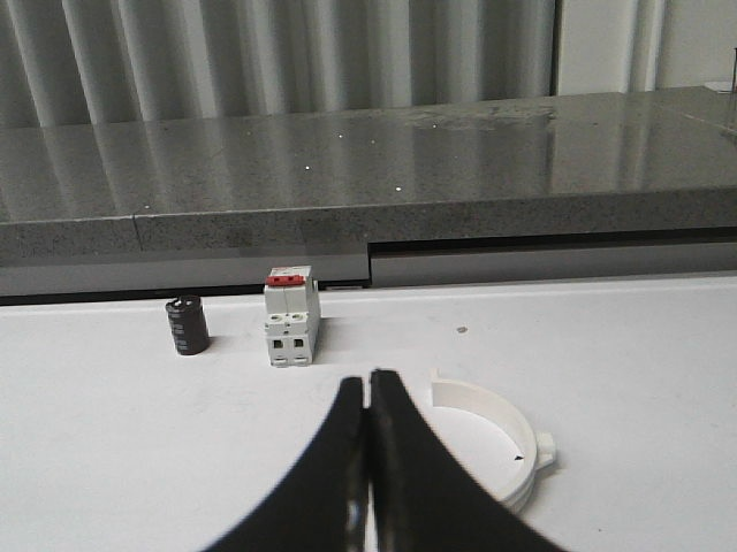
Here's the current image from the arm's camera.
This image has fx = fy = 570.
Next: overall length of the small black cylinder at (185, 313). 5.1 centimeters.
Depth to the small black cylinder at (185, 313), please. 48.7 centimeters.
